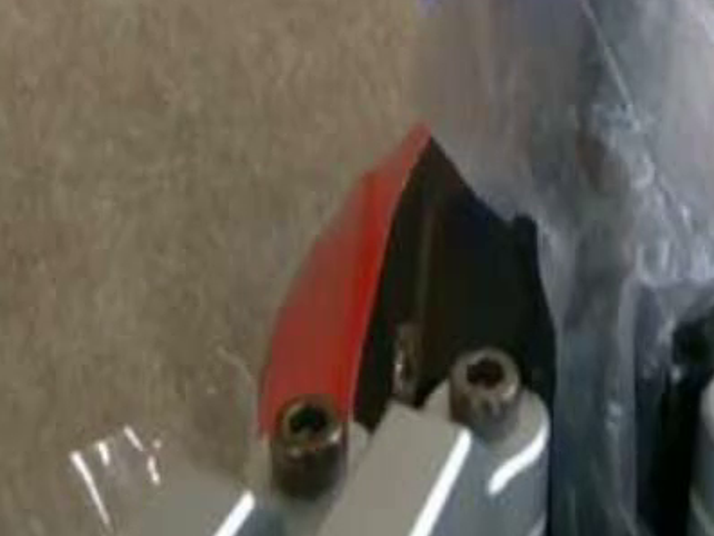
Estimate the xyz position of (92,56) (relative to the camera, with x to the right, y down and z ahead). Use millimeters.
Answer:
(-129, -79, 456)

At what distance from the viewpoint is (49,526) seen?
0.435 m

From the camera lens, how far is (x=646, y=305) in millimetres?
95

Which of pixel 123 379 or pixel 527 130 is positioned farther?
pixel 123 379

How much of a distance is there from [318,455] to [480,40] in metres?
0.045

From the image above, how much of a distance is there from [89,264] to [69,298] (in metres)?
0.015

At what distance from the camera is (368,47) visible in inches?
18.88

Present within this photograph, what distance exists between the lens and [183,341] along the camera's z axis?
45.1 cm

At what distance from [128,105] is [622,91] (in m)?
0.389

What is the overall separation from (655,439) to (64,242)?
0.390m

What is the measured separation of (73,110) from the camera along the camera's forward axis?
0.452m

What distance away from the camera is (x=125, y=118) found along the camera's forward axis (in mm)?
456

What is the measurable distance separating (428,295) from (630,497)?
0.029 meters

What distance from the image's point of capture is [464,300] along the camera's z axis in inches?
4.05

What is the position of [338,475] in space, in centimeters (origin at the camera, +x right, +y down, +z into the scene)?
(-0.1, 1.6, 9.2)

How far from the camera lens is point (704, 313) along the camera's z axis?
0.097m

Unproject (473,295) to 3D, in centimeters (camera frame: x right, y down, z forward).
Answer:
(1.4, 0.2, 10.3)

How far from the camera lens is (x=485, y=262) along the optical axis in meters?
0.106
